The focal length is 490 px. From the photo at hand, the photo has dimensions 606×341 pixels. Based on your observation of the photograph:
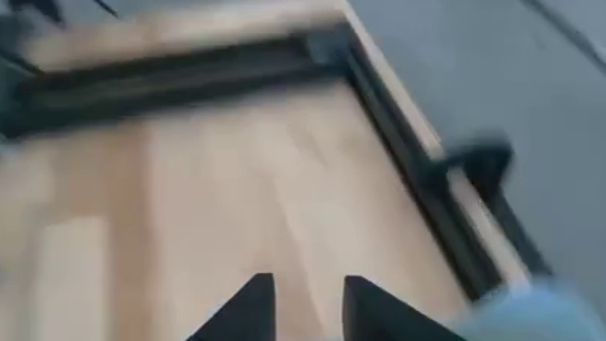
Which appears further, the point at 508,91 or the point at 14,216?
the point at 508,91

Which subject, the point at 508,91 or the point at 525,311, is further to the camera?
the point at 508,91

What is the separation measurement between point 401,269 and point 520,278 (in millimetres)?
68

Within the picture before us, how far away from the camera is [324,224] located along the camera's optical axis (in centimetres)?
34.0

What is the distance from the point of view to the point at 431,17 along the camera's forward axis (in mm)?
2131

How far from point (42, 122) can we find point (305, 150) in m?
0.22

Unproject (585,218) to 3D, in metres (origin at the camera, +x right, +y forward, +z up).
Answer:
(0.779, 1.410, -0.134)

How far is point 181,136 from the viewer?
0.40m

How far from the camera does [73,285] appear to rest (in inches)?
11.96

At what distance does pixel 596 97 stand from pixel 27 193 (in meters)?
1.87

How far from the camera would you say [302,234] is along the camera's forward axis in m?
0.33

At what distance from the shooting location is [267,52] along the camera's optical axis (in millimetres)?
454

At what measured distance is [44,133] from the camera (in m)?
0.40

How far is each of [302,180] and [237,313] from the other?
28.5 cm

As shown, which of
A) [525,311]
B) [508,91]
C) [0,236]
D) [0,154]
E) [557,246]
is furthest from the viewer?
[508,91]

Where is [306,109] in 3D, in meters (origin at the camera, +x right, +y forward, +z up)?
(0.002, 0.422, 0.051)

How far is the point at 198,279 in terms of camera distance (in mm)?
308

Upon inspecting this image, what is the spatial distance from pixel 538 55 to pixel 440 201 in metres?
1.83

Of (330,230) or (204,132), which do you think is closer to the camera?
(330,230)

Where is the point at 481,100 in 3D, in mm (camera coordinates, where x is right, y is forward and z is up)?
(606, 1755, 236)

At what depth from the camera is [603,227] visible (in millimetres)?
1389

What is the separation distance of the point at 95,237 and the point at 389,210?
0.676ft

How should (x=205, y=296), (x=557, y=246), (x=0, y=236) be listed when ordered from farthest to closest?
(x=557, y=246) > (x=0, y=236) > (x=205, y=296)
